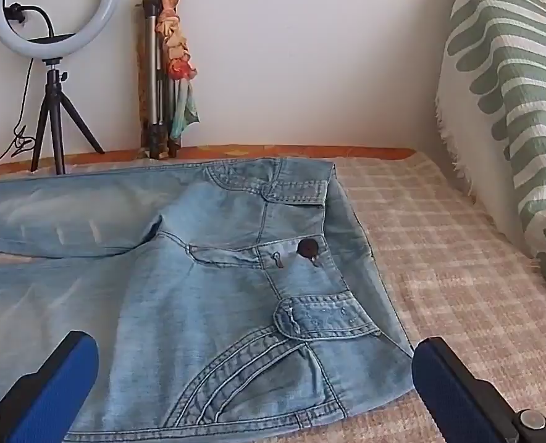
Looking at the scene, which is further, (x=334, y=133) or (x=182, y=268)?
(x=334, y=133)

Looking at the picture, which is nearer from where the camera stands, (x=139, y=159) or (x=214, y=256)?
(x=214, y=256)

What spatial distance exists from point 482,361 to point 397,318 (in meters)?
0.10

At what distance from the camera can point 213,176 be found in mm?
575

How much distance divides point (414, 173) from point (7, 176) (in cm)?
78.0

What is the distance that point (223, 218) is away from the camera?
0.48 metres

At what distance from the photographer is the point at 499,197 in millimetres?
533

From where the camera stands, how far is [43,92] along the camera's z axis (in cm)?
64.7

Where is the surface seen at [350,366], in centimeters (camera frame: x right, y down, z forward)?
(6.4, 11.9, 29.3)

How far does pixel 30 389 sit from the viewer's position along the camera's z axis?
67mm

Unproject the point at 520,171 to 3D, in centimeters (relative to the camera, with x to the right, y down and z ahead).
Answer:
(38.1, -7.7, 49.2)

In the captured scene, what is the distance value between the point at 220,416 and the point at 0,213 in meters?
0.49

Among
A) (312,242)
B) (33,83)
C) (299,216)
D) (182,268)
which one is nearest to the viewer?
(182,268)

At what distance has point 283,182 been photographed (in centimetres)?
53.7

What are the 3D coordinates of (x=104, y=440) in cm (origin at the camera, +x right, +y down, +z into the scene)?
(-12.1, 16.0, 22.5)

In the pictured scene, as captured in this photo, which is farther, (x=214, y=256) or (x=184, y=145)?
(x=184, y=145)

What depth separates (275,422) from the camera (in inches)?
9.74

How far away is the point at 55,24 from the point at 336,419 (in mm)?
763

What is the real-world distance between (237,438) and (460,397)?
0.21m

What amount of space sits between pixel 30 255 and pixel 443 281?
50.4 centimetres

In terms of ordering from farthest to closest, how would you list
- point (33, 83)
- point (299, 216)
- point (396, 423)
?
point (33, 83) → point (299, 216) → point (396, 423)

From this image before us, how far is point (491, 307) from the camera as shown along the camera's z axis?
1.188ft

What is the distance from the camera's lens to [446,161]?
30.26 inches
